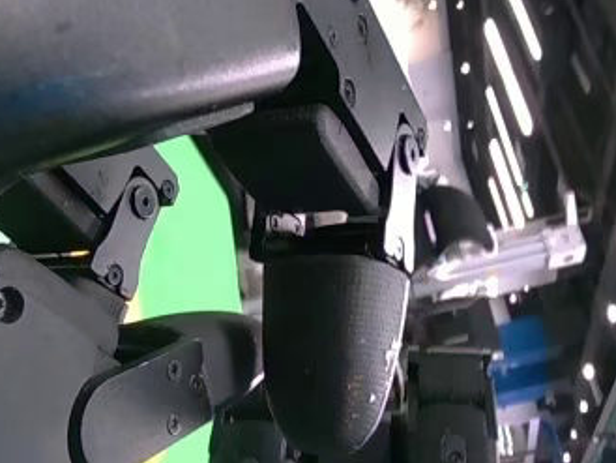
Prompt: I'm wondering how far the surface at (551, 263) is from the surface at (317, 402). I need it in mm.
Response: 2467 mm

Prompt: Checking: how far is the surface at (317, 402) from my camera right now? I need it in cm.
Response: 13.3 cm

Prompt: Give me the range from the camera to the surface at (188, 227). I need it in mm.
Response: 769 mm

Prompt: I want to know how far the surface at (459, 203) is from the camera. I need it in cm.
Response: 218.9 cm

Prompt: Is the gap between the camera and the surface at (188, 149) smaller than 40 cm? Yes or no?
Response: no

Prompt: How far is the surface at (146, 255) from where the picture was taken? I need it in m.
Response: 0.640 m

